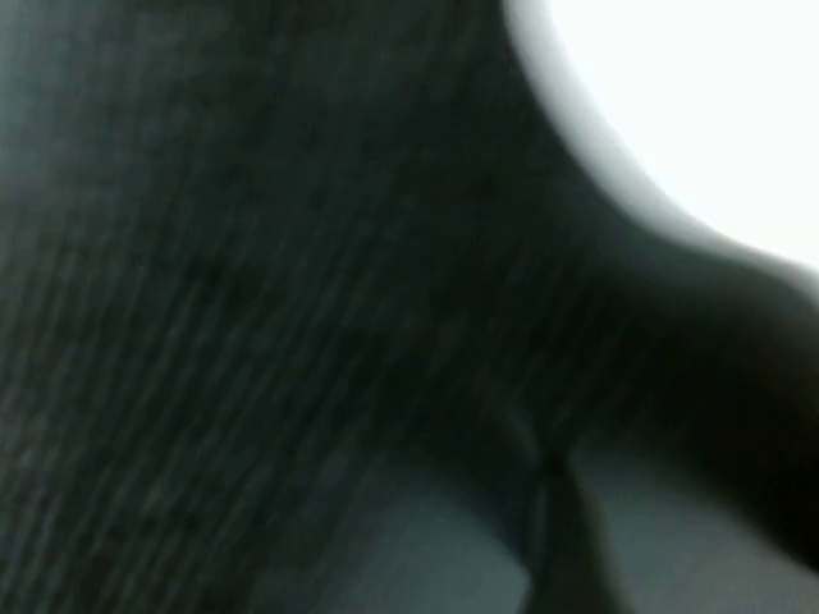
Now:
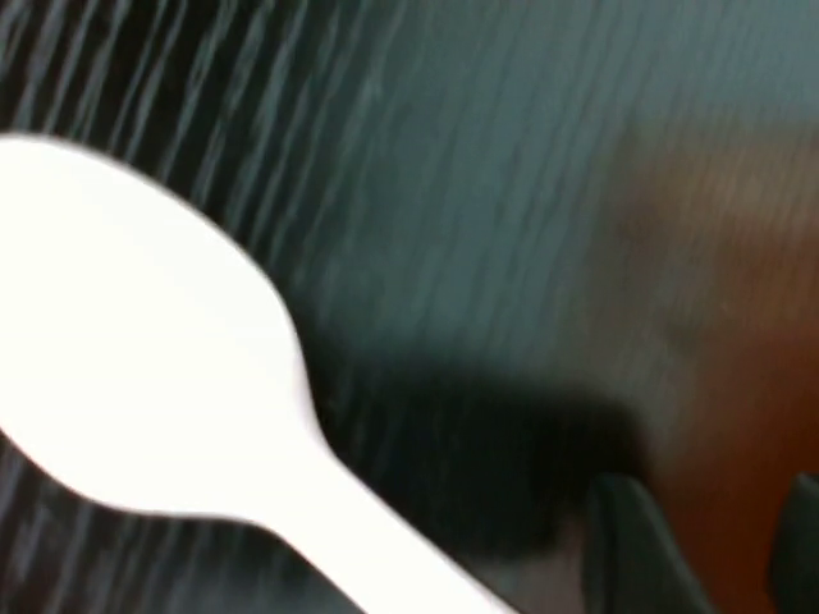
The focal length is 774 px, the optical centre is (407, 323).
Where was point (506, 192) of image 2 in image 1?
out of view
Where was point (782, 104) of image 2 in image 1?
out of view
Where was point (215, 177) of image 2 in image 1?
out of view
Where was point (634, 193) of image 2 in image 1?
out of view
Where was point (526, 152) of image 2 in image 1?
out of view
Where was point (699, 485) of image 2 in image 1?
out of view
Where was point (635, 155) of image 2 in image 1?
out of view
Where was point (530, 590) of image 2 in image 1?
out of view
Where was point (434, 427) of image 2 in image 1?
out of view
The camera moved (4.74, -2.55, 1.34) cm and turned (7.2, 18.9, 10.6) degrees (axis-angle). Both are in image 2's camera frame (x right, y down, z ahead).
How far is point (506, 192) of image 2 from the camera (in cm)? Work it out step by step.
Same point in image 1: out of view, so can't triangulate
Depth by eye ≈ 12.3 cm
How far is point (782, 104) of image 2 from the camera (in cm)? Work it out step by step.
Same point in image 1: out of view, so can't triangulate
Depth by eye ≈ 14.0 cm
